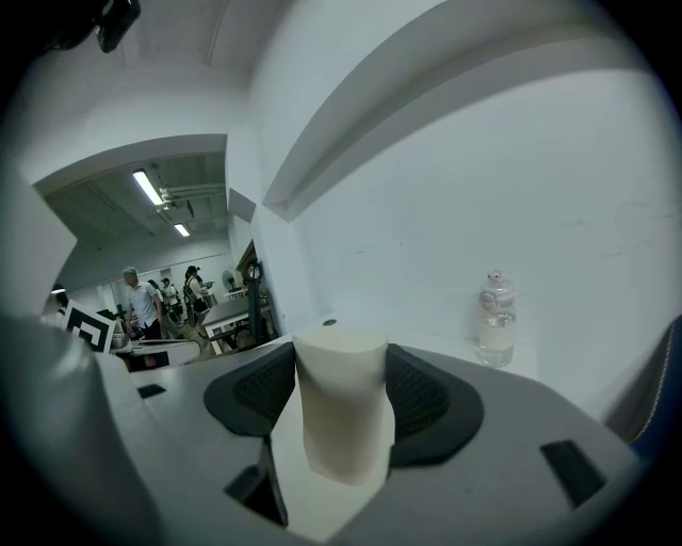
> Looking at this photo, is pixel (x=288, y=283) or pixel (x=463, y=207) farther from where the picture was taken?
pixel (x=288, y=283)
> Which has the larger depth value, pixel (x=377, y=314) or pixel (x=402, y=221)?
pixel (x=377, y=314)
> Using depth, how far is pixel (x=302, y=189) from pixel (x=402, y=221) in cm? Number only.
56.9
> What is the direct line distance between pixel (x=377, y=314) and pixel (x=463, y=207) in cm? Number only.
43.7
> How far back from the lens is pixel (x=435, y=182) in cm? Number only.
31.9
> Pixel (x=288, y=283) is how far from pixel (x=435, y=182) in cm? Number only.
89.5
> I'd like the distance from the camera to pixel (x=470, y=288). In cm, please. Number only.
31.6
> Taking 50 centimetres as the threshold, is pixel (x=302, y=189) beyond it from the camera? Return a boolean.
true
